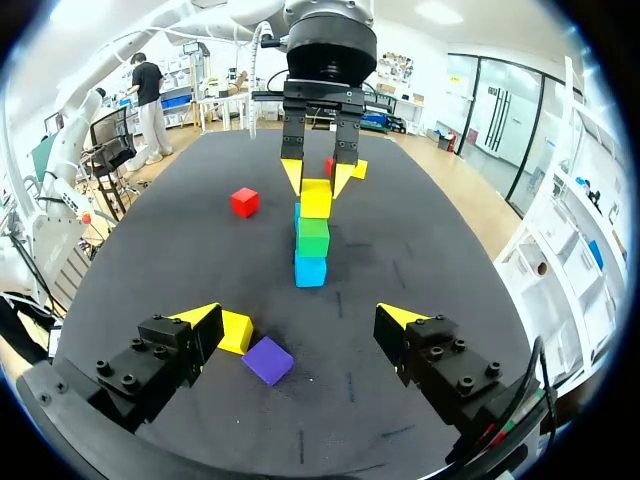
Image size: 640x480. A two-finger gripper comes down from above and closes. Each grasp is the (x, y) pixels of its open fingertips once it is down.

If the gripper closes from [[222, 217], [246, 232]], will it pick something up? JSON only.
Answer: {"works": false, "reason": "misses"}

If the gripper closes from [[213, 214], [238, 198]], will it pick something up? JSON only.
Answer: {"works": false, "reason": "slips"}

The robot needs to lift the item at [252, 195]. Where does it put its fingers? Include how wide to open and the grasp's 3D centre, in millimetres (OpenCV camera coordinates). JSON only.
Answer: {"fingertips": [[236, 217], [261, 200]], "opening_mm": 52, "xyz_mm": [-87, -38, 312]}

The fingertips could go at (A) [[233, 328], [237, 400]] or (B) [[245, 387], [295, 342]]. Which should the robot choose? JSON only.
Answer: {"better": "B", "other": "slips"}

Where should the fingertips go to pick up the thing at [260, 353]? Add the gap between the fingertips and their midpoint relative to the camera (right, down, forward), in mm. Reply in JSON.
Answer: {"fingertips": [[252, 381], [287, 346]], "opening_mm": 46, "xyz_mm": [-32, 113, 156]}

